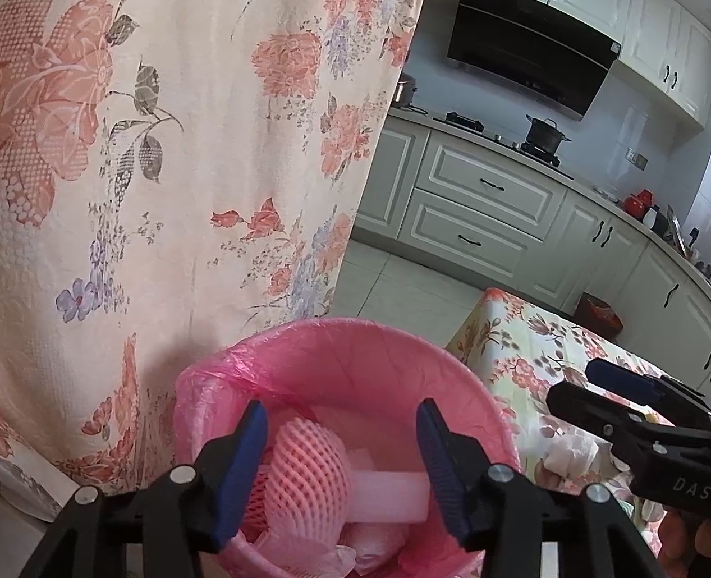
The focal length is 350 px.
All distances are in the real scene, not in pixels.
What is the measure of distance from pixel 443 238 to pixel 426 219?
0.136 m

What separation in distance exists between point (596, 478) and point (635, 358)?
15.60 inches

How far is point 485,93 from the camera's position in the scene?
1.788m

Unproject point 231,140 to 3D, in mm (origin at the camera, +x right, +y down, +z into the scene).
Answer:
(-96, -119, 243)

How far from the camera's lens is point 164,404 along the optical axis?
0.265 meters

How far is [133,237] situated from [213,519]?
0.607 feet

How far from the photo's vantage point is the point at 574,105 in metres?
1.554

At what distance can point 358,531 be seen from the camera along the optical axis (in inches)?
11.17

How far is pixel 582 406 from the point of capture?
0.433ft

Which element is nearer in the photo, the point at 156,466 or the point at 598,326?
the point at 156,466

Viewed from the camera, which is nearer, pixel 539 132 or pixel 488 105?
pixel 539 132

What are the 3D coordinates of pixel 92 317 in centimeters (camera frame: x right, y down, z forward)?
(-12.3, 1.0, 12.8)

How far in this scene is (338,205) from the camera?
1.873 feet

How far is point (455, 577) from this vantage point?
0.446 ft

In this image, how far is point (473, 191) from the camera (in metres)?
1.637

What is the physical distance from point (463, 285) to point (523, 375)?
1.514 meters

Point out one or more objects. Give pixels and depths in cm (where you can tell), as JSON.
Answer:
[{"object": "pink bag", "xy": [344, 347], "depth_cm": 32.0}, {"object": "crumpled tissue", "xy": [569, 453], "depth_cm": 27.7}, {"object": "pot", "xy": [546, 133], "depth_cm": 155.1}, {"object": "floral cloth", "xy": [120, 150], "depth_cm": 14.4}, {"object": "pink foam fruit net", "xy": [305, 476]}]

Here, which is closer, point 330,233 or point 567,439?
point 567,439
